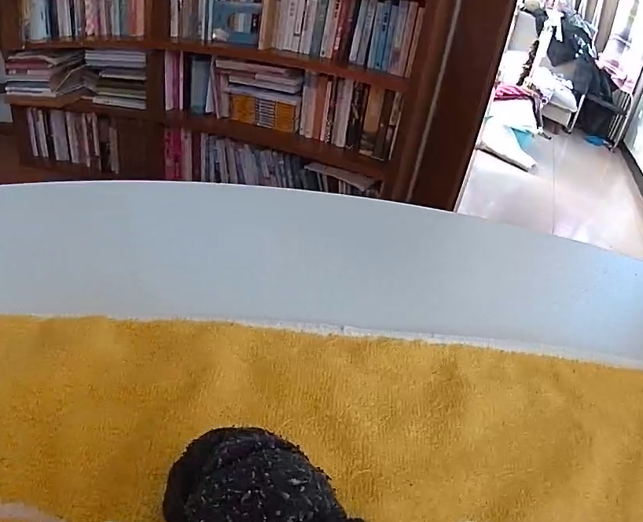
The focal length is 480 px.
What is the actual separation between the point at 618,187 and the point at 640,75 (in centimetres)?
124.1

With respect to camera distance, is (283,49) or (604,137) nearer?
(283,49)

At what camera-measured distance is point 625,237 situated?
2331mm

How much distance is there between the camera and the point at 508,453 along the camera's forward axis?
0.592ft

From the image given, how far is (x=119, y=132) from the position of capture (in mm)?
1620

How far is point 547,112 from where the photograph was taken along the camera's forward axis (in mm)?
3525

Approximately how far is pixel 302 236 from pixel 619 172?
3965mm

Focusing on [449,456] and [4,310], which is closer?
[449,456]

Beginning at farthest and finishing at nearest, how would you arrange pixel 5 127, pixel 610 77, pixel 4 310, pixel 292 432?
pixel 610 77, pixel 5 127, pixel 4 310, pixel 292 432

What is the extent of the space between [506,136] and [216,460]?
2967 millimetres

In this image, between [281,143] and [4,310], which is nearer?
[4,310]

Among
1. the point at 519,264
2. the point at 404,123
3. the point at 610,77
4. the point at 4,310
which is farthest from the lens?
the point at 610,77

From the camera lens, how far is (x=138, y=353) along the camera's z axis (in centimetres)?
19.8

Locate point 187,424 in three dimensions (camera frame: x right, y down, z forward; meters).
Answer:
(-0.051, 0.061, 0.170)

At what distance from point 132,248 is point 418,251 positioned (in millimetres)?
177

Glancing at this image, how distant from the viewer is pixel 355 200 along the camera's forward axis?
0.365 meters

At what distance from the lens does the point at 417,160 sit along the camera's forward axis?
4.650ft

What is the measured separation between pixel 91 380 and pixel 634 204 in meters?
3.545

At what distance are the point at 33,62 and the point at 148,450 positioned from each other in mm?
1912

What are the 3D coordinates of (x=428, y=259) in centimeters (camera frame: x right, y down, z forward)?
(6.8, -0.3, 30.5)

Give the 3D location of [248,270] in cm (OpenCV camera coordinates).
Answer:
(-4.0, 0.5, 26.5)

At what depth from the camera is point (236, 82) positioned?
1378 millimetres

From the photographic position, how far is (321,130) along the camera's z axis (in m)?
1.366
